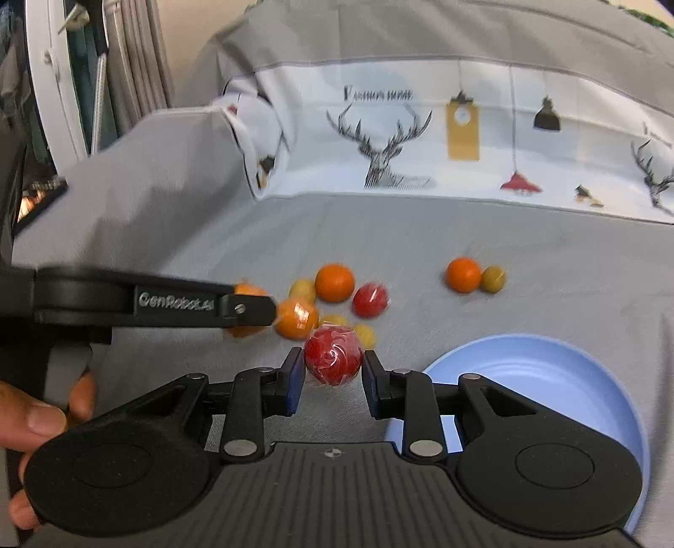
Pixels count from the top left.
In which direction, leftward or rightward from the camera, would a sideways sweep of the orange located at (x=335, y=282) bring it into contact with the yellow-green ball located at (x=495, y=276)?
rightward
Which side of the red fruit located at (x=333, y=354) is the midpoint between the yellow-green ball located at (x=495, y=276) and the red fruit located at (x=333, y=354), right or left?
right
With view-space z negative in front of the camera, would the orange located at (x=335, y=282) or the red fruit located at (x=333, y=354) have a z of greater magnitude? Answer the orange located at (x=335, y=282) or the red fruit located at (x=333, y=354).
the orange
Would the blue plate located at (x=546, y=369) be on the right or left hand side of a person facing the camera head-on?
left
Starting from the middle of the photo, should the arm slide left or right to touch the blue plate located at (x=546, y=369)?
right
